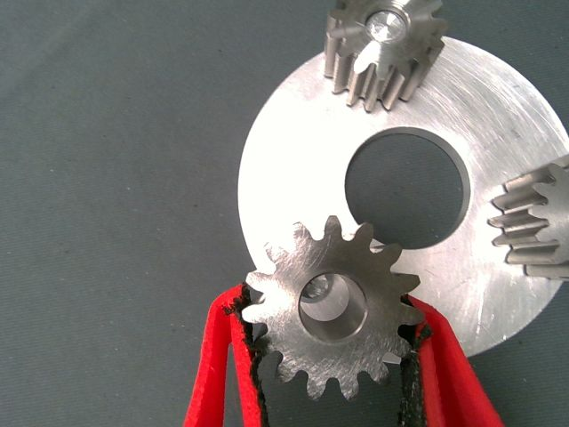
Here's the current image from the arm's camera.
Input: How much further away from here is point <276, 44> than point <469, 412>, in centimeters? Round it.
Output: 9 cm
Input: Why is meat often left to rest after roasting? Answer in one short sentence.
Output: Resting helps the meat keep its juices when it is cut.
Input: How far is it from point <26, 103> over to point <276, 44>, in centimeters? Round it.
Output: 11 cm
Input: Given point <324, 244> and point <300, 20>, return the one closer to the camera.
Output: point <324, 244>
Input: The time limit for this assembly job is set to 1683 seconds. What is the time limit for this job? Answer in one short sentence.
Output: The time limit is 1683 seconds.
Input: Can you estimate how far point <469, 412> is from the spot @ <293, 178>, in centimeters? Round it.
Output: 10 cm
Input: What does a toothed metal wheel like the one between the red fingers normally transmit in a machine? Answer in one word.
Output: Motion
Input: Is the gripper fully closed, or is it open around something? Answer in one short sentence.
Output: The gripper is partly open, with its fingers on either side of a part.
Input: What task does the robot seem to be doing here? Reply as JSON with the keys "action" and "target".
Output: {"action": "placing a part onto or removing it from a plate", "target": "metal gear"}
